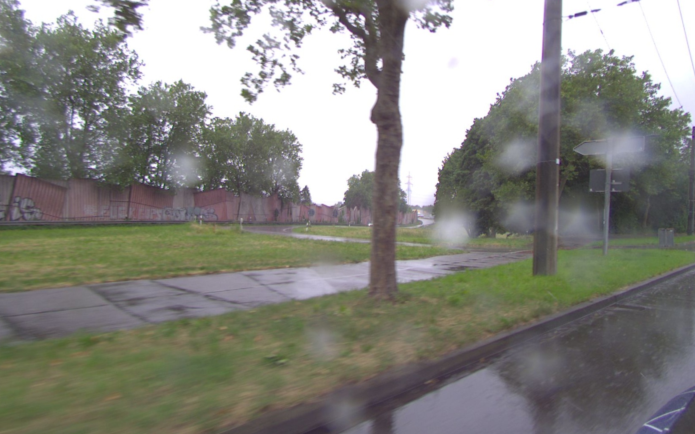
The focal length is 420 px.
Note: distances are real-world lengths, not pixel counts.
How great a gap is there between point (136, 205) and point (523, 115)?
38596 mm

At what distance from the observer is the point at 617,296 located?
8.38 metres

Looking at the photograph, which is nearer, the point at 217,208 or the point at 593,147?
the point at 593,147

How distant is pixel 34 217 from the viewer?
33.7 metres

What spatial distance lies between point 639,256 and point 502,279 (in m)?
9.29

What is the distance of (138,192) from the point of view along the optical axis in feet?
146

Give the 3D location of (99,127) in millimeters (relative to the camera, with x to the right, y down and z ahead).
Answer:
(-24470, -8490, 40048)

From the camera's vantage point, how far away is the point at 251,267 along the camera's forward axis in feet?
35.9

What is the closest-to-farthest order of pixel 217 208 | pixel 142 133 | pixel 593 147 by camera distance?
pixel 593 147 → pixel 142 133 → pixel 217 208

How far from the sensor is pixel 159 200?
47278mm

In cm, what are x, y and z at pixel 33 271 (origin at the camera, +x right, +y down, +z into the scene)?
(-742, 125, 948)

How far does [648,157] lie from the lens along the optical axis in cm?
4106

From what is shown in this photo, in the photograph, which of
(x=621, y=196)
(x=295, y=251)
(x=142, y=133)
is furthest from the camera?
(x=621, y=196)

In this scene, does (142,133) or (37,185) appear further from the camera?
(142,133)

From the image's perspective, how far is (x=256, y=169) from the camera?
64559 millimetres

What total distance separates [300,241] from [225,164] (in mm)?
42493

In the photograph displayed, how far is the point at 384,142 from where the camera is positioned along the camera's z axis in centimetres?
641

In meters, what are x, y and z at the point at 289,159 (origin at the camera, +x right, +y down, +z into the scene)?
(-10.53, -9.95, 75.54)

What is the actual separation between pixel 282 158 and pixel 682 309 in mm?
65409

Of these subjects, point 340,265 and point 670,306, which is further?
point 340,265

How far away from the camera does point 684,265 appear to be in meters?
13.8

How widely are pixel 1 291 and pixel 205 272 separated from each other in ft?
12.8

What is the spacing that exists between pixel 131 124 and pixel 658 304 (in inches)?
1772
